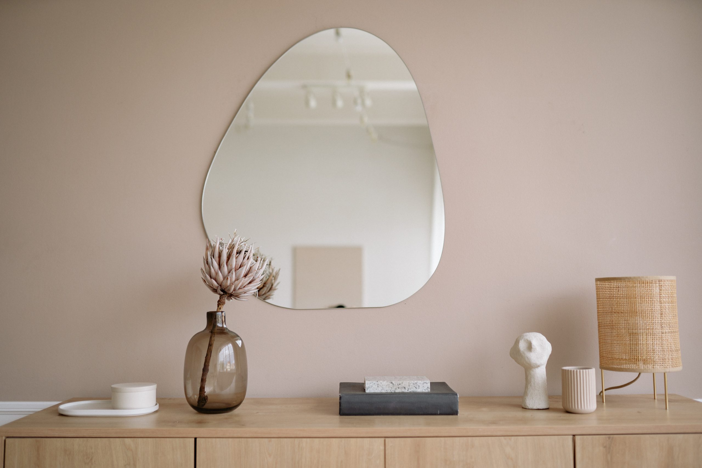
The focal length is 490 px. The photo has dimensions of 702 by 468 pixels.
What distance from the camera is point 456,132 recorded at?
1.74 metres

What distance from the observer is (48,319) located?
167cm

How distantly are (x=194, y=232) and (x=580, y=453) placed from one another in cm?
133

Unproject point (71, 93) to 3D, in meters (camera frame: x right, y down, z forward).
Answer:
(-0.99, -0.50, 1.74)

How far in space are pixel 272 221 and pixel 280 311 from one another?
31 cm

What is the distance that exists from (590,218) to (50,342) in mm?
1915

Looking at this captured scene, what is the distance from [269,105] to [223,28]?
332 mm

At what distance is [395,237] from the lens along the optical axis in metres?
1.71

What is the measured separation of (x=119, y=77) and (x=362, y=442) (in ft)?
4.82

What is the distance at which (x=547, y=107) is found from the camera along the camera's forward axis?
5.74 feet

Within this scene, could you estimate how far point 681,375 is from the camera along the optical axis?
169 centimetres

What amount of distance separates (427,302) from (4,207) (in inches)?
59.3

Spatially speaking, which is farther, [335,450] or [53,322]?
[53,322]

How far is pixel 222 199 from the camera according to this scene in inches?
67.1

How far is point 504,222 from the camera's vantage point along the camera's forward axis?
67.5 inches

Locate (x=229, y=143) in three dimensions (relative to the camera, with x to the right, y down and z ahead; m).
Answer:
(-0.43, -0.32, 1.72)

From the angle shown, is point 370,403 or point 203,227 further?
point 203,227

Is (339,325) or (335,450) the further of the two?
(339,325)

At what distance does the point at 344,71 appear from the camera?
174cm

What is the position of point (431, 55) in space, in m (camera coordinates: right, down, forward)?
(0.29, -0.64, 1.76)

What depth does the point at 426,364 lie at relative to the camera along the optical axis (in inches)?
65.8
